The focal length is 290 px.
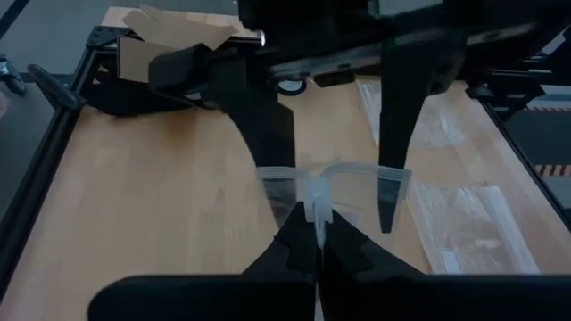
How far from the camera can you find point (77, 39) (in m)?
1.61

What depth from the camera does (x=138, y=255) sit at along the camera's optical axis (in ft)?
1.06

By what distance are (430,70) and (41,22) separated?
2.26m

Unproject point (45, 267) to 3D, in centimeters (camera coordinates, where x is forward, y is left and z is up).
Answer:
(30.3, 25.7, -11.0)

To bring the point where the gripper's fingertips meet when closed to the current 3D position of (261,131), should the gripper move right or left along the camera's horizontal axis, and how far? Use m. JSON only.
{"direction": "left", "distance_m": 0.023}

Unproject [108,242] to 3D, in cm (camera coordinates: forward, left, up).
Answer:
(32.6, 20.4, -9.0)

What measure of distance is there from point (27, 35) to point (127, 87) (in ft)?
5.73

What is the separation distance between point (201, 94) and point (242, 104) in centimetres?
4.0

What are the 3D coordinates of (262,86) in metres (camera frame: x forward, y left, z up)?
(0.145, 0.012, 0.039)

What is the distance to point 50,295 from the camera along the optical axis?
0.29m

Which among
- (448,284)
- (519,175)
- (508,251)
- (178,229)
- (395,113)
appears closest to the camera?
(448,284)

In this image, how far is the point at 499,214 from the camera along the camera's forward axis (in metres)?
0.42

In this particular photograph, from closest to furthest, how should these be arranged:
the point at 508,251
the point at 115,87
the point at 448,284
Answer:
the point at 448,284
the point at 508,251
the point at 115,87

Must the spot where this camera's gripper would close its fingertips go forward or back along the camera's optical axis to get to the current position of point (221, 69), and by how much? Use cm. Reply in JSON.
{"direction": "forward", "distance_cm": 3.2}

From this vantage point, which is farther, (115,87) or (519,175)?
(519,175)

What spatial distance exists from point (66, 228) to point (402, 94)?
38.1cm

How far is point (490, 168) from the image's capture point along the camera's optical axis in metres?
0.48

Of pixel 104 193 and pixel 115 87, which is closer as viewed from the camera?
pixel 104 193

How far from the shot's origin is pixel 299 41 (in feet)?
0.44

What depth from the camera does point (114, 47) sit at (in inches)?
19.28

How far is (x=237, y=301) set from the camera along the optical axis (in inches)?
1.41

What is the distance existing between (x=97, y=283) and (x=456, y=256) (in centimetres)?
43.0

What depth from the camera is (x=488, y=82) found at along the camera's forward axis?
622 millimetres

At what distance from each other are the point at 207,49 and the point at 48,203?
330 mm

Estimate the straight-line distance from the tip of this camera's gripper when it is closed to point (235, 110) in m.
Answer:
0.06

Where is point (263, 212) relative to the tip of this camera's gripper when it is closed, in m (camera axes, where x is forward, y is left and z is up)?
(0.266, 0.041, -0.045)

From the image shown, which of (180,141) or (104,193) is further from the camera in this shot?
(180,141)
